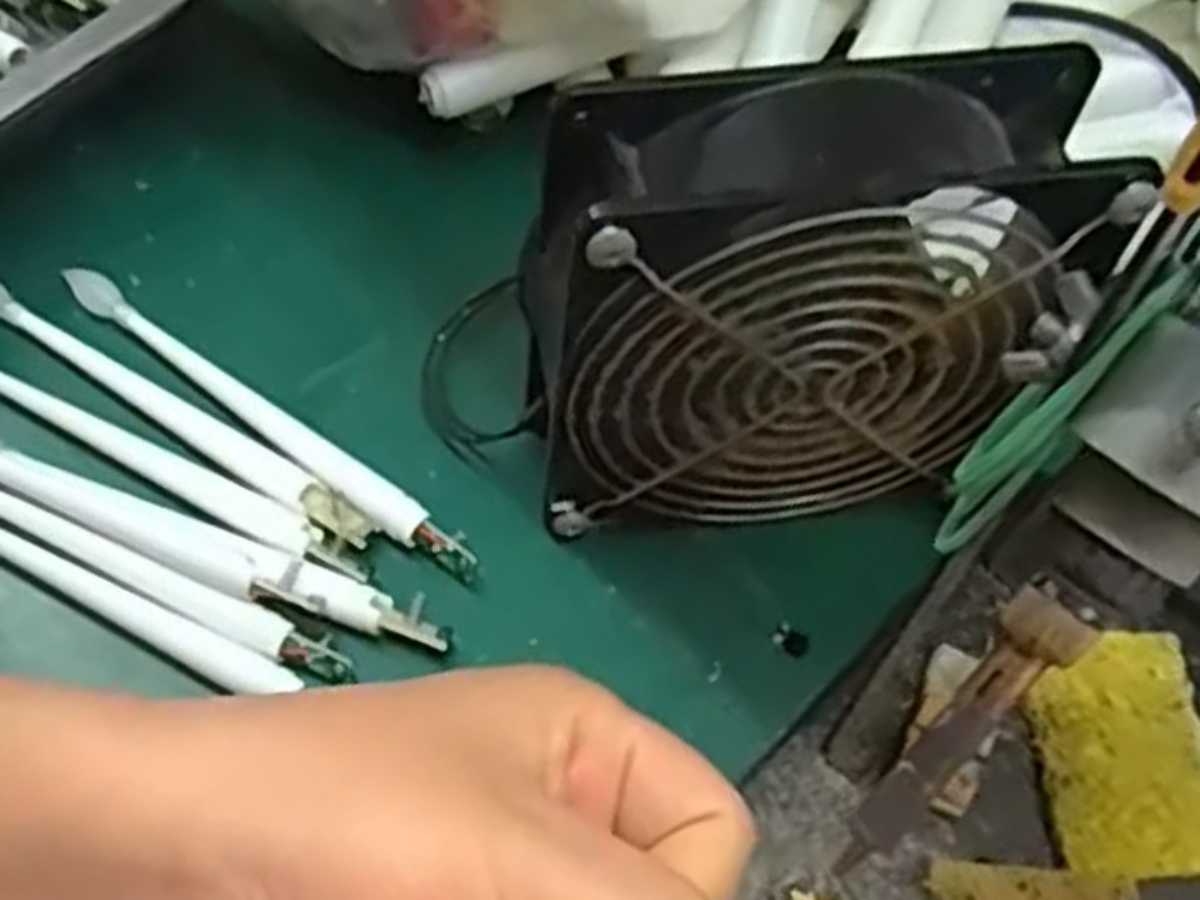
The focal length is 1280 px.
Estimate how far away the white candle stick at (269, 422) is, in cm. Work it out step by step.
Opposite edges: (61, 271), (476, 571)
Real span: about 14.3 cm
Span in the image = sqrt((476 - 61)^2 + (571 - 271)^2) = 512 px
Depth = focal length * real span / span in the image = 1280 * 14.3 / 512 = 35.8 cm
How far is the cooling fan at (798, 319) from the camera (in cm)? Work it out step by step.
Opposite edges: (538, 202), (1150, 202)
Real span: about 14.5 cm
Span in the image = 1150 - 538 = 612 px
Depth = focal length * real span / span in the image = 1280 * 14.5 / 612 = 30.3 cm
